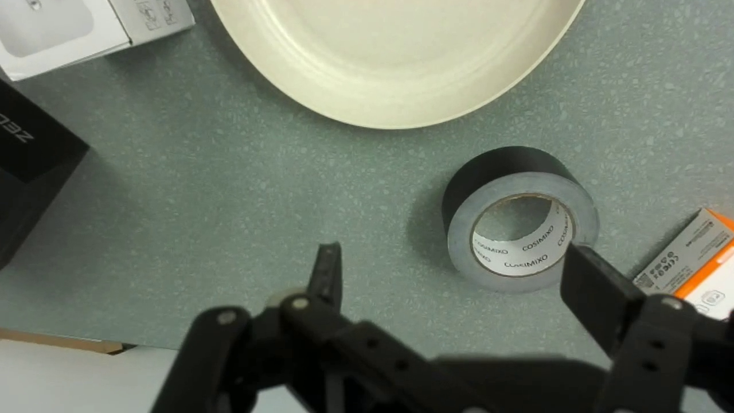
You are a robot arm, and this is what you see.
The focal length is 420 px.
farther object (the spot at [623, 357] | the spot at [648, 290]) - The spot at [648, 290].
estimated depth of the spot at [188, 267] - 17.6 inches.
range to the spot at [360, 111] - 12.6 inches.
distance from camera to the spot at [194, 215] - 16.2 inches.
